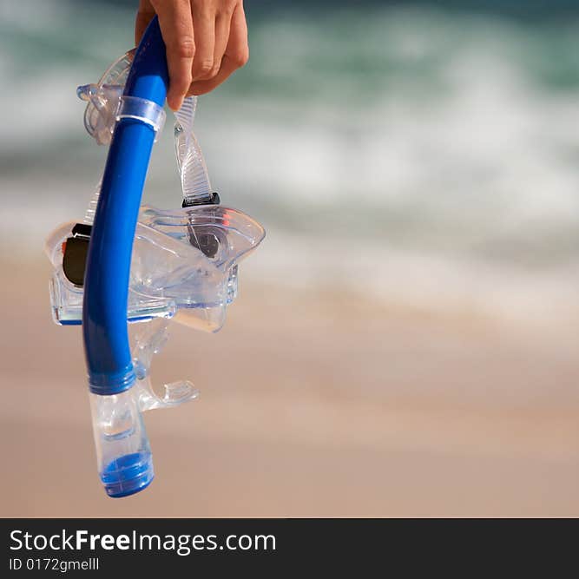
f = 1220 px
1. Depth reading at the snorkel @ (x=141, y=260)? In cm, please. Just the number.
86.2
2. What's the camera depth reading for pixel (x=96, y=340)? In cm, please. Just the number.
77.7
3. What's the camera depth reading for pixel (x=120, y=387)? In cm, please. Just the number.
79.4
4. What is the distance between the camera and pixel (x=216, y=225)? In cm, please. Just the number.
88.8
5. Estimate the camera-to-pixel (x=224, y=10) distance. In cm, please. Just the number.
83.2
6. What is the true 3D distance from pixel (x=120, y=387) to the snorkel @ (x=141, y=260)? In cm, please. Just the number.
10.8
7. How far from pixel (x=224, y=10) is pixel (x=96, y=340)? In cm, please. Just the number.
24.2
